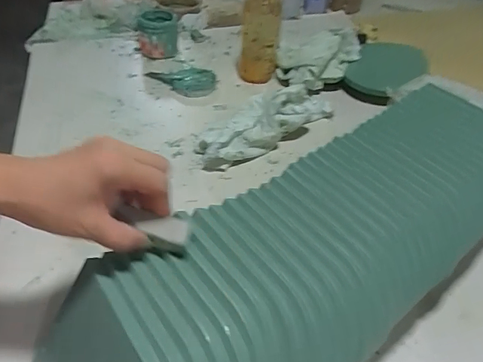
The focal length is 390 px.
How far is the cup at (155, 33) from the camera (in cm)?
78.4
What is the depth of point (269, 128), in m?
0.59
